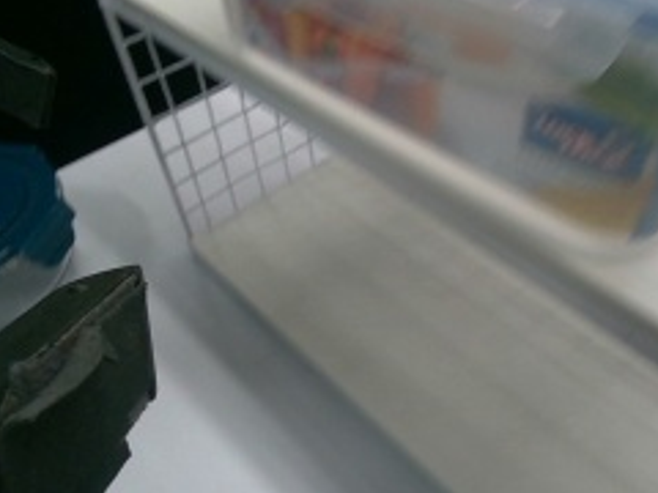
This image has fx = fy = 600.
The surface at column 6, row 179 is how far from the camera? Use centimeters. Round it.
I'd say 43 cm.

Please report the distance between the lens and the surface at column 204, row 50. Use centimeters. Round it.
That's 26 cm.

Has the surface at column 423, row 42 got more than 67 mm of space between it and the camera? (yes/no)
Yes

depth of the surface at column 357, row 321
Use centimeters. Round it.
Somewhere near 37 cm.

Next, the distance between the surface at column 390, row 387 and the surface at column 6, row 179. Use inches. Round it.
That's roughly 12 in.

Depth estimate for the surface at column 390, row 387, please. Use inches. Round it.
The camera is 13 in from the surface at column 390, row 387.

